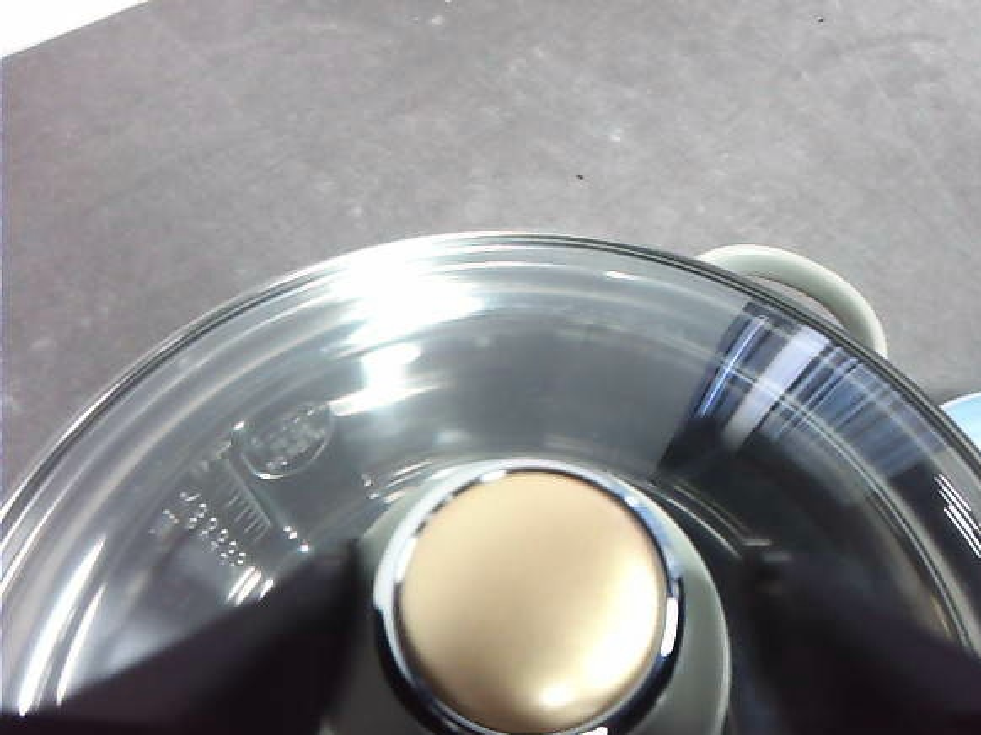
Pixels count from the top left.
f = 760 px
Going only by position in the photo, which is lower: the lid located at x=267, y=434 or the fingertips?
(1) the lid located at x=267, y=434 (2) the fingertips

2

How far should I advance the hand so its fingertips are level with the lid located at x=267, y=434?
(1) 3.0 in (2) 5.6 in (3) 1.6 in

1

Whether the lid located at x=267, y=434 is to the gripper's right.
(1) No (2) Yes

1

